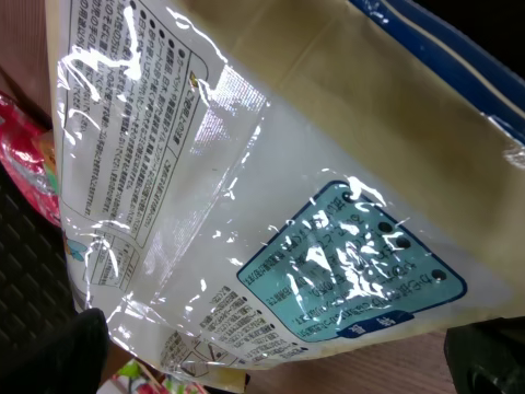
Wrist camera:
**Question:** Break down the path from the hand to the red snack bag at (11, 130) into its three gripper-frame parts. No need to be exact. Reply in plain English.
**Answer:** To get to the red snack bag: 0.20m left, 0.01m up and 0.19m forward.

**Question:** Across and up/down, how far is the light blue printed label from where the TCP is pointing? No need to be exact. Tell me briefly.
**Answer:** Go 0.02m right and 0.02m up.

